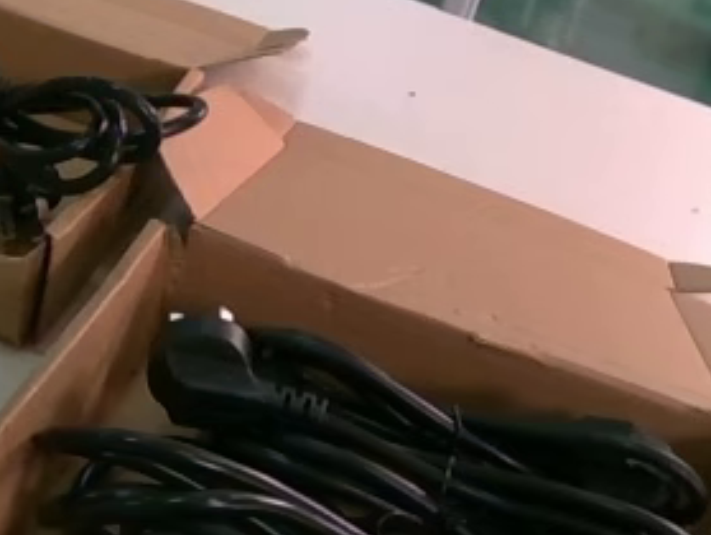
1. Is the gap between the camera and point (154, 174) smaller than 0.6 metres?
yes
2. Who is nearer to the camera, point (243, 480) or point (378, 289)?
point (243, 480)
3. For this image, is point (332, 335) less than 0.2 metres away from the camera?
no
